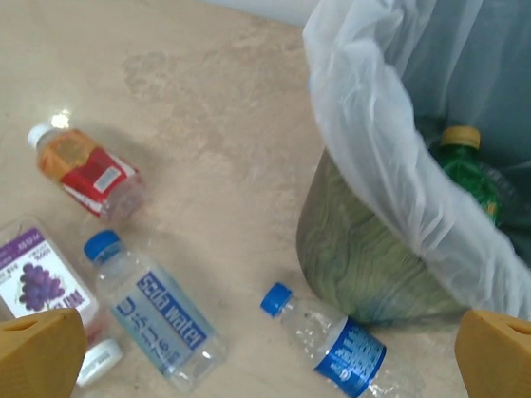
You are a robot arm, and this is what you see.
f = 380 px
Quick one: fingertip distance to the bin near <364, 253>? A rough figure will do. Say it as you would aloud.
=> Fifteen centimetres.
